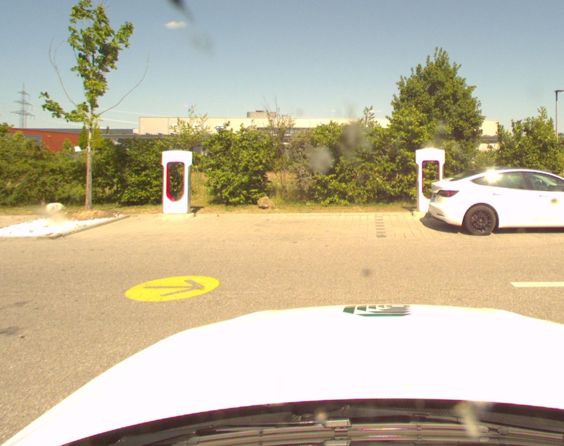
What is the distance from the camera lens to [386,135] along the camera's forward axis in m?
12.7

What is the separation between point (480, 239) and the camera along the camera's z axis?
306 inches

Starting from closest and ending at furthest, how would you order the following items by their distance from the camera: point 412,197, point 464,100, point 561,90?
point 412,197 → point 464,100 → point 561,90

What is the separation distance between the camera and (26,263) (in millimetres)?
7585

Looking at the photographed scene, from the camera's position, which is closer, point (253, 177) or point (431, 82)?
point (253, 177)

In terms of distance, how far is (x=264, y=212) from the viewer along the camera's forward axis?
12331mm

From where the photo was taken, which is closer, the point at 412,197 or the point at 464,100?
the point at 412,197

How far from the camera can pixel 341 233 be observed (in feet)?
30.1

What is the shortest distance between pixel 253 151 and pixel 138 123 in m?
69.1

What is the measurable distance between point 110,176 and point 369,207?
8.65 metres

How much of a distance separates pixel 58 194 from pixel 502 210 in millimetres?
13621

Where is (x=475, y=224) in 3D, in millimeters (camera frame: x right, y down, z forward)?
(4140, 88, 8252)

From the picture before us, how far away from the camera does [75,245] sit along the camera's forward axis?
29.9ft

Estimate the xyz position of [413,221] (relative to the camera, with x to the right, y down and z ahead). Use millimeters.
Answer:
(3370, 11, 10121)

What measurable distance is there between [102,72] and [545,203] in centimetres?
1341

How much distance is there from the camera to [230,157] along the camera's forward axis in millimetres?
14605

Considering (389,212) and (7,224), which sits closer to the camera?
(389,212)

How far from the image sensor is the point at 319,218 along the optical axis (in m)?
11.1

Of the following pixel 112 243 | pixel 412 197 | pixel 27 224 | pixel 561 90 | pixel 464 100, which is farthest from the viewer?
pixel 561 90

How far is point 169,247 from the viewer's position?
8.30m

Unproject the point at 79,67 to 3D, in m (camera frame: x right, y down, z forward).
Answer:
(-5.50, -4.37, 12.40)

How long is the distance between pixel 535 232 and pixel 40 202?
52.7 feet

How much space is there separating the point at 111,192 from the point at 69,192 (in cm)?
226
